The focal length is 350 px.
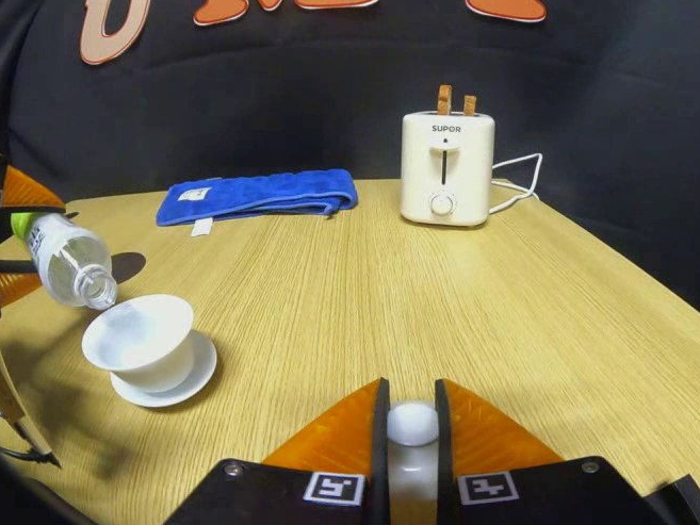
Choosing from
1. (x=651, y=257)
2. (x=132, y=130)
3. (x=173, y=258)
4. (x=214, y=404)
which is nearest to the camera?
(x=214, y=404)

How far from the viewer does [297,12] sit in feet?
1.469

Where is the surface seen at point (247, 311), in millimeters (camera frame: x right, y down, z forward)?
(-85, 45, 280)

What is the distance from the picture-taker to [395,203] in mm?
544

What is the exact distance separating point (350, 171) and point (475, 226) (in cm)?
30.0

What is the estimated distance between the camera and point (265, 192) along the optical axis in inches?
20.66

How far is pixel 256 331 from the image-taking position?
0.833 feet

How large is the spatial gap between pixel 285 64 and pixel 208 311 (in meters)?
0.496

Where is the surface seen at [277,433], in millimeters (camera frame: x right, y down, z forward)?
(-42, 103, 165)

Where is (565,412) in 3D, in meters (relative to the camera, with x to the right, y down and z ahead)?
(0.119, 0.099, 0.155)

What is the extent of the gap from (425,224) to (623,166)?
0.445m

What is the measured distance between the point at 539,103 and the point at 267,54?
0.503 metres

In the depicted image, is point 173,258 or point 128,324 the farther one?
point 173,258

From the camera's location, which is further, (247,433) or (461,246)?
(461,246)

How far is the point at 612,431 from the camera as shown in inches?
5.19

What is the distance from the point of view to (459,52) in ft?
1.571

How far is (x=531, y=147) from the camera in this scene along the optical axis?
0.579 meters

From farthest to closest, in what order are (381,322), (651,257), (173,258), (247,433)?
(651,257) → (173,258) → (381,322) → (247,433)

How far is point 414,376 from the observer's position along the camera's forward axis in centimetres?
20.3

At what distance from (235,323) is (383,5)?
57.5cm

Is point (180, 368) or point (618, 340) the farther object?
point (618, 340)

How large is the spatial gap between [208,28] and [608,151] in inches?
31.62

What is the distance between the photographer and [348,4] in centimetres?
43.4
